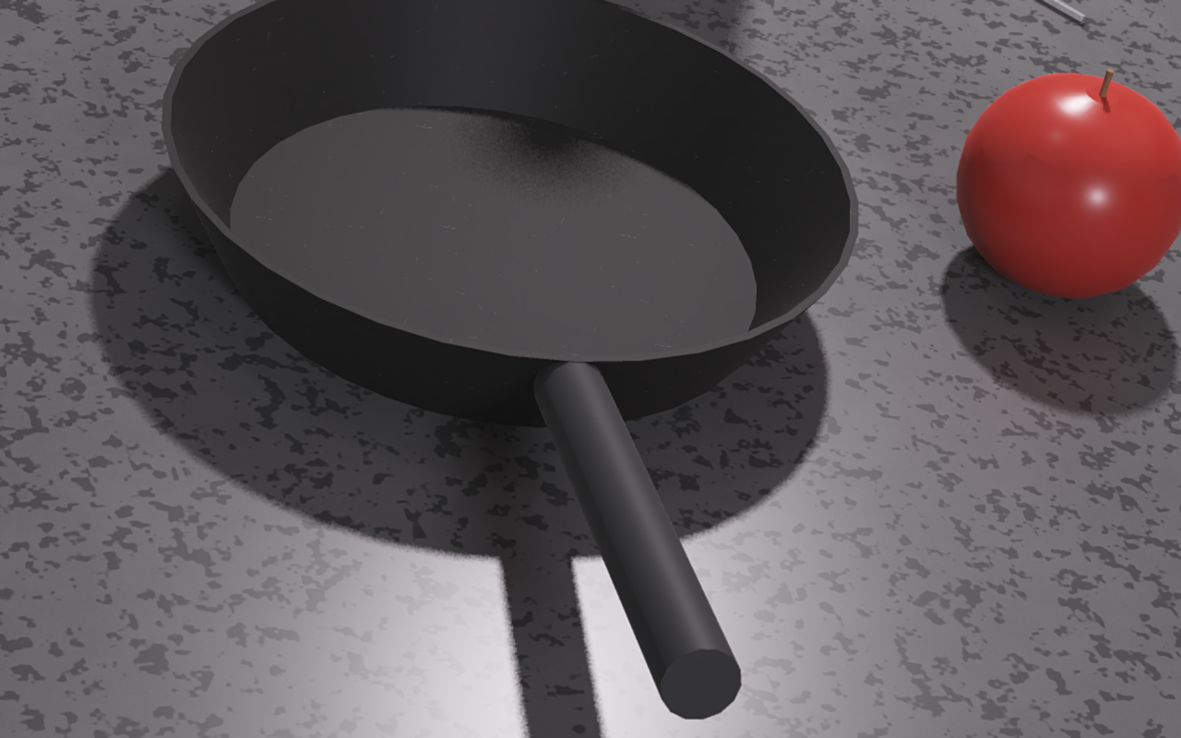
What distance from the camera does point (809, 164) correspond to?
3.309 ft

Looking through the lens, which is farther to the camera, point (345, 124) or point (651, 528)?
point (345, 124)

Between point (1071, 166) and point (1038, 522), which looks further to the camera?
point (1071, 166)

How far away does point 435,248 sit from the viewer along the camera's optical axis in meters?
0.982

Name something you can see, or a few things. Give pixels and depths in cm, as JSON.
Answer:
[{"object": "pan", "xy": [520, 235], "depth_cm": 99.8}]

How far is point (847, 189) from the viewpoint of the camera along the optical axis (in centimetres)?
98.4

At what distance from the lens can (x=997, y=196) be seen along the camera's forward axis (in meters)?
1.000

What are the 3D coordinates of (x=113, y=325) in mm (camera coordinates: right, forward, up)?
(-155, 920, 14)

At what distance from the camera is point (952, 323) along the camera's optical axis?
1.011 meters

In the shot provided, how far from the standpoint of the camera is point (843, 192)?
0.984m

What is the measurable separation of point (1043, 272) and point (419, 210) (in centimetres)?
22.2

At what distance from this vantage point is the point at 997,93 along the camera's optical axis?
45.43 inches

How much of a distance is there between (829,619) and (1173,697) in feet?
0.353

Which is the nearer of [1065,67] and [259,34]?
[259,34]

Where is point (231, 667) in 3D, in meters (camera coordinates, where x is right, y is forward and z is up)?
(-0.102, 0.801, -0.084)

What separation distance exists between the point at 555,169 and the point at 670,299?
0.275ft

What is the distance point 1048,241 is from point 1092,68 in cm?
21.4

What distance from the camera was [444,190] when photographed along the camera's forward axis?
3.322ft
